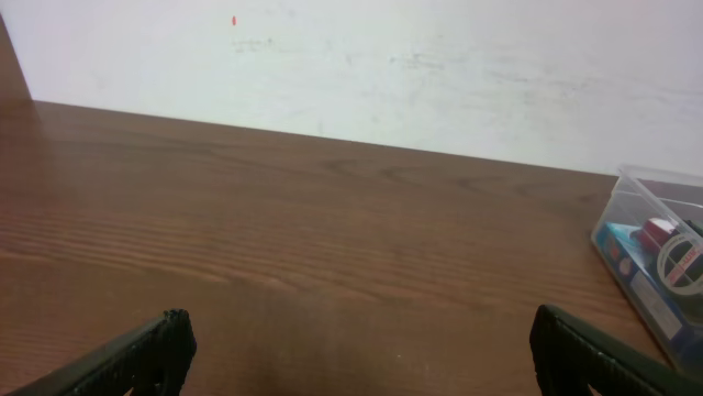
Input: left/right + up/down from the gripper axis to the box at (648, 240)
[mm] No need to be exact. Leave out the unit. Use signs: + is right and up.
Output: [296, -122]
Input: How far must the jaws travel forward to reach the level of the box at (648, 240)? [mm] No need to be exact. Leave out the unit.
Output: 231
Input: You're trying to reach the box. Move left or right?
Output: right
